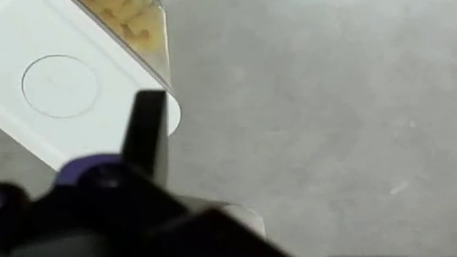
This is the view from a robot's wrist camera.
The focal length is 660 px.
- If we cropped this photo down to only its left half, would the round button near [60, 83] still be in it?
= yes
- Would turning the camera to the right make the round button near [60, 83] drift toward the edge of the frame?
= yes
